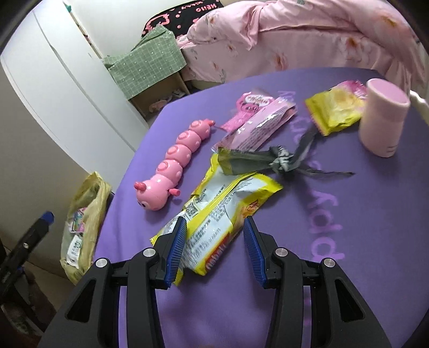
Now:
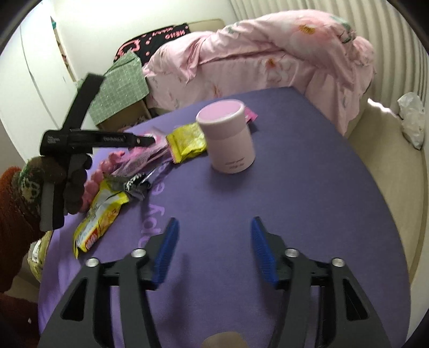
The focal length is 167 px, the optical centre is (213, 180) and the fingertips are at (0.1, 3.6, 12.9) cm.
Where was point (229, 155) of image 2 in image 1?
[393, 139]
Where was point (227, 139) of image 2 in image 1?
[397, 123]
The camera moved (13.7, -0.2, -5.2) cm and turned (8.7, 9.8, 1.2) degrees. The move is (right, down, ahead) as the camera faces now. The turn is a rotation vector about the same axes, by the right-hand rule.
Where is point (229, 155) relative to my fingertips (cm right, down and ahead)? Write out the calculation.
In image 1: (393, 139)
Lens distortion: too large to triangulate
Depth by eye ≈ 16.5 cm
Right of the camera = (x - centre x) × depth / focal length = (229 - 213) × 16.5 / 167 = 1.6 cm
Down from the camera = (y - centre y) × depth / focal length = (155 - 180) × 16.5 / 167 = -2.5 cm
From the fingertips = (right, down, depth) - fingertips = (1.6, -2.5, 16.5) - (0.1, 3.6, 12.9) = (1.5, -6.1, 3.6) cm
Between the fingers? no
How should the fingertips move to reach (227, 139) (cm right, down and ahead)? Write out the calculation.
In image 1: (397, 123)
Lens distortion: too large to triangulate
Depth by eye ≈ 15.3 cm
Right of the camera = (x - centre x) × depth / focal length = (227 - 213) × 15.3 / 167 = 1.3 cm
Down from the camera = (y - centre y) × depth / focal length = (139 - 180) × 15.3 / 167 = -3.8 cm
From the fingertips = (right, down, depth) - fingertips = (1.3, -3.8, 15.3) - (0.1, 3.6, 12.9) = (1.2, -7.4, 2.4) cm
Between the fingers? no
